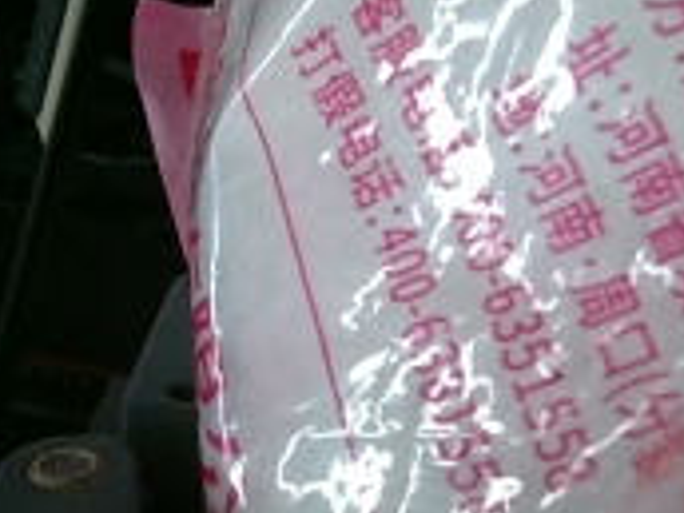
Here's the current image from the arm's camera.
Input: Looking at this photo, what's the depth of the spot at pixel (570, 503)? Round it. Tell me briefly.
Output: 0.07 m.
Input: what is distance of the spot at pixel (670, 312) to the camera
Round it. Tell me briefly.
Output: The camera is 0.07 m from the spot at pixel (670, 312).
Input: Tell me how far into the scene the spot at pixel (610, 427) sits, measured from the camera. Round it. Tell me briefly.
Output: Roughly 0.07 m from the viewpoint.
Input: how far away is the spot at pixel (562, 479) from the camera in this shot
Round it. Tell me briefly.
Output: Looks like 0.07 m.
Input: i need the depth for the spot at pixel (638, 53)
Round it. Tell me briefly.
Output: Depth: 0.07 m.
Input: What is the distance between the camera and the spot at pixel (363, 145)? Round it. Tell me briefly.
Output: About 0.08 m.
